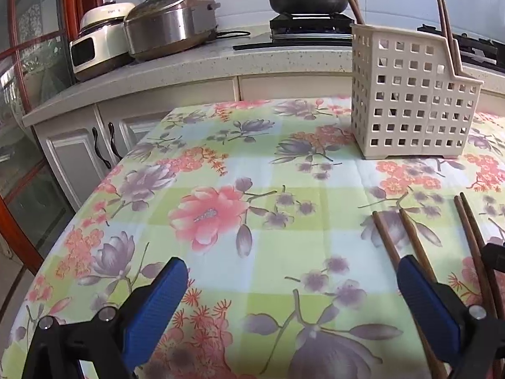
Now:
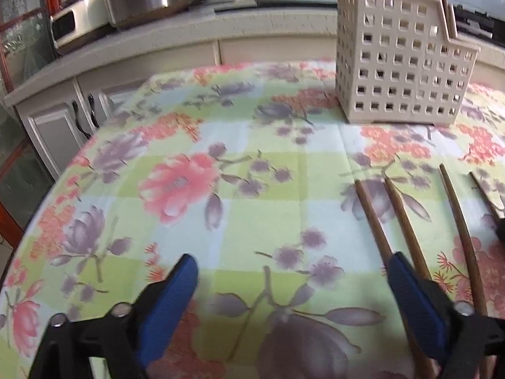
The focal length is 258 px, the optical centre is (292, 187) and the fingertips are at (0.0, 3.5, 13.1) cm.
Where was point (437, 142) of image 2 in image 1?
[446, 173]
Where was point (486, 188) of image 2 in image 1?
[492, 213]
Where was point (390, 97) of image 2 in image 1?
[402, 133]
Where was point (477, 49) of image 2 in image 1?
[481, 82]
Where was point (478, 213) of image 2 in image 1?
[485, 236]
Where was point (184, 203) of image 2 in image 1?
[215, 232]
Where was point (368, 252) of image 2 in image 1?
[387, 276]
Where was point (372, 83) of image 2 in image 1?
[386, 121]
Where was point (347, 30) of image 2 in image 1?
[362, 71]
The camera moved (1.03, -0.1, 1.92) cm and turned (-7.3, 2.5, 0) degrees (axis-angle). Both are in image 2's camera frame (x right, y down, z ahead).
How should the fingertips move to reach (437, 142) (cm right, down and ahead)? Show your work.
In image 1: (446, 173)
Lens distortion: too large to triangulate
Depth by eye ≈ 24.3 cm
Right of the camera ≈ 15.5 cm
Down from the camera ≈ -4.9 cm
From the fingertips = (right, down, depth) - fingertips = (15.5, -4.9, 24.3) - (0.0, 3.5, 13.1) = (15.5, -8.4, 11.2) cm
Is that point where the fingertips would close? no
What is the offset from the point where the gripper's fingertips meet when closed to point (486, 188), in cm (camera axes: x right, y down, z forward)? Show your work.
In image 1: (492, 213)
Lens distortion: too large to triangulate
Depth by eye ≈ 19.4 cm
Right of the camera ≈ 18.4 cm
Down from the camera ≈ 0.1 cm
From the fingertips = (right, down, depth) - fingertips = (18.4, 0.1, 19.4) - (0.0, 3.5, 13.1) = (18.4, -3.4, 6.3) cm
Is that point where the fingertips would close? no
